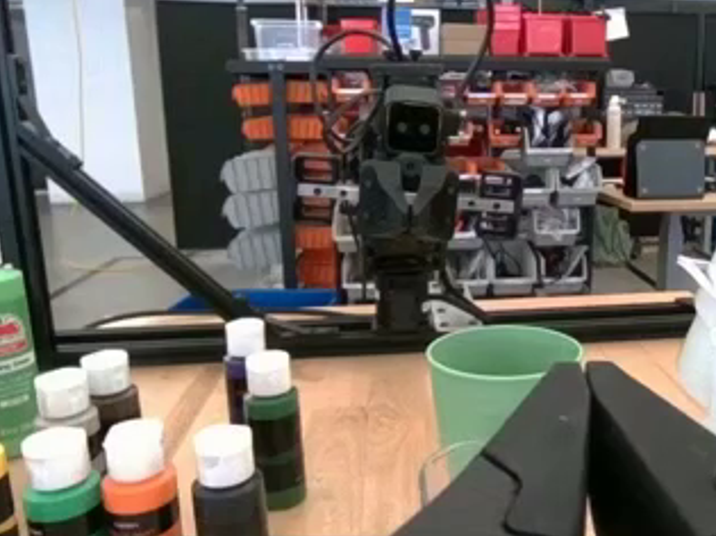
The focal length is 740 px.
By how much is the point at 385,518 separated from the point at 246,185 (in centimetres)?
189.2

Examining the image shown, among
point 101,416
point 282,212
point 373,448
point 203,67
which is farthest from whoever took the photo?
point 203,67

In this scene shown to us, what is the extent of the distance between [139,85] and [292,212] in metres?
1.973

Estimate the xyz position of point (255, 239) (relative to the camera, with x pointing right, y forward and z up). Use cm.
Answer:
(-29.3, 235.2, 8.7)

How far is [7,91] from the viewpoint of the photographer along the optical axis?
68.8 centimetres

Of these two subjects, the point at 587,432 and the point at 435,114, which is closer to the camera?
the point at 587,432

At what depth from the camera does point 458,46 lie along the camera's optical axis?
1.892m

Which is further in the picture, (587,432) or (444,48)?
(444,48)

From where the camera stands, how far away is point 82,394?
475mm

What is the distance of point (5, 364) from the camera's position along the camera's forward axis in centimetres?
57.9

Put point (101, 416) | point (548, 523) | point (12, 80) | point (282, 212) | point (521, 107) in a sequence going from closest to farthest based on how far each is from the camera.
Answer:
point (548, 523) < point (101, 416) < point (12, 80) < point (521, 107) < point (282, 212)

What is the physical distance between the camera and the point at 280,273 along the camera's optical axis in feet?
7.670

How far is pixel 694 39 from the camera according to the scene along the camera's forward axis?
10.556ft

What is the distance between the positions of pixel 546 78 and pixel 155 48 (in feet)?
8.311

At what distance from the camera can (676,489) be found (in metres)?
0.063

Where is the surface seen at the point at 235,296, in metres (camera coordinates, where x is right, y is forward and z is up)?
(-0.109, 0.732, -0.026)

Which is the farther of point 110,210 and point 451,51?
point 451,51

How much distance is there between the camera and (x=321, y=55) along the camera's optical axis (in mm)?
2009

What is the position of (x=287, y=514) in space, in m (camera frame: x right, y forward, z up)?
(-0.041, 0.481, -0.154)

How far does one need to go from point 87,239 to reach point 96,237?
49mm

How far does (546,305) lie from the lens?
0.789 m

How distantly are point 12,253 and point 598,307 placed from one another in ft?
1.834

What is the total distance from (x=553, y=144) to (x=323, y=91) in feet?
2.067
